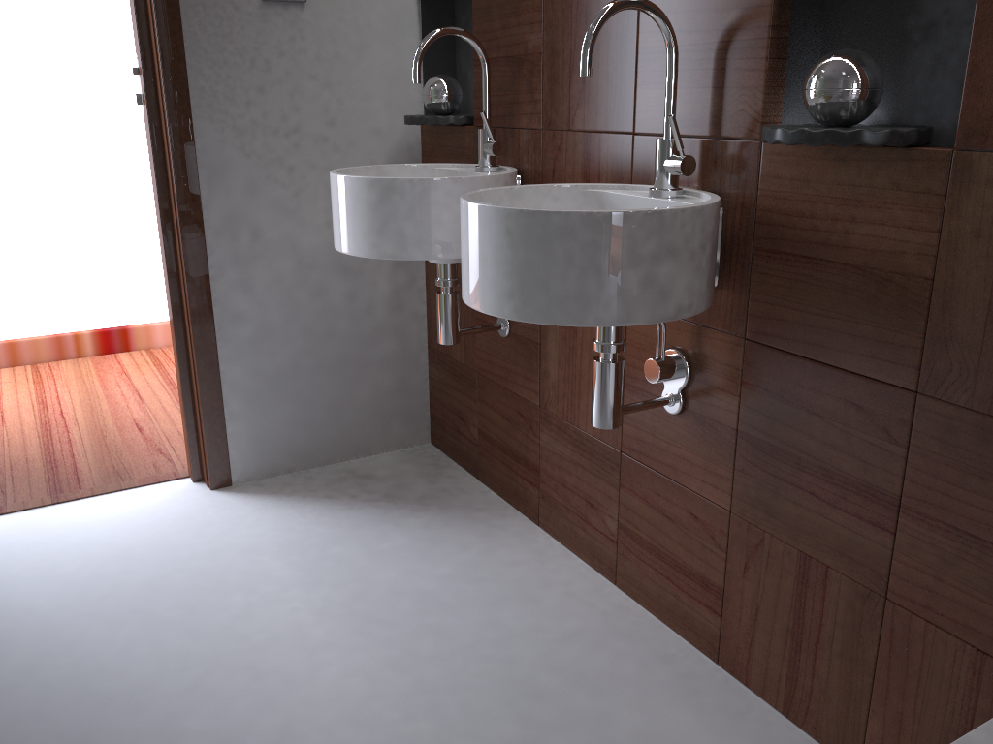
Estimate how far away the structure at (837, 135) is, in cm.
119.6
